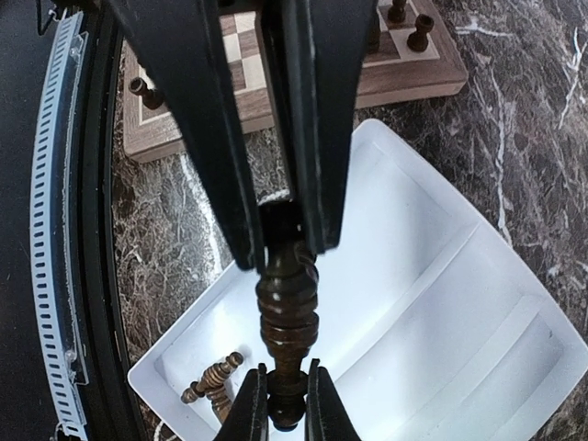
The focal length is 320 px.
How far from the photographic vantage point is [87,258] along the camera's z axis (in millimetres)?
255

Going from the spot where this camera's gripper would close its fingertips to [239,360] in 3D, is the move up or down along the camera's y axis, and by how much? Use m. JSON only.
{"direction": "down", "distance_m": 0.050}

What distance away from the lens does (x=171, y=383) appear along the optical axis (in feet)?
0.753

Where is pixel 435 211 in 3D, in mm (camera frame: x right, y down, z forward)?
(111, -7, 216)

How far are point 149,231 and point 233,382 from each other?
14.1cm

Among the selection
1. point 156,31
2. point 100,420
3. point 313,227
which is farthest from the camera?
point 100,420

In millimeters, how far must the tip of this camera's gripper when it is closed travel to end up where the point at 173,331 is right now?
142

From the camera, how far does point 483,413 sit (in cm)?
19.0

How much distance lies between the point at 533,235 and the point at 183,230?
0.952ft

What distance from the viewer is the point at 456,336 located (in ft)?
0.667

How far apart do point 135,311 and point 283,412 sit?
0.211 m

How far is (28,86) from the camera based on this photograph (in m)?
0.298

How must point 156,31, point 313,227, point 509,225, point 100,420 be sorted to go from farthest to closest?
1. point 100,420
2. point 509,225
3. point 313,227
4. point 156,31

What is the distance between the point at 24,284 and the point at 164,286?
7.66 inches

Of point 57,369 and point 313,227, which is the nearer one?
point 313,227

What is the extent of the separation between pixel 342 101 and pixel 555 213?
271 mm

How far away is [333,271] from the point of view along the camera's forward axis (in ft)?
0.730

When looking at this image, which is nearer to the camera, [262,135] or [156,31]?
[156,31]

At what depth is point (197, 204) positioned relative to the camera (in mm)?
245

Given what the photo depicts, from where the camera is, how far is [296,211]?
73 mm

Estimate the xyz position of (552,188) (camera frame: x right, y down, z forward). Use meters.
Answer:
(0.233, -0.028, 0.206)

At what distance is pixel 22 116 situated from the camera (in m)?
0.293

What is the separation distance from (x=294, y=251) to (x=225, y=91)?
0.137ft

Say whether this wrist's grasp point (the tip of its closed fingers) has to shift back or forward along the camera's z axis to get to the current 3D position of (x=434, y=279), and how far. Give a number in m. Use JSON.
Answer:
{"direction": "forward", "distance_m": 0.104}

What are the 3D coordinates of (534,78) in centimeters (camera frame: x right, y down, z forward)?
(24.0, -13.8, 21.7)

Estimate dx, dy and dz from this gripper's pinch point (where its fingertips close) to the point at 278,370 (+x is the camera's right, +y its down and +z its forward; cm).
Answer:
(-0.2, -1.0, -1.2)

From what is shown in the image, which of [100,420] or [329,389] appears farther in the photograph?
[100,420]
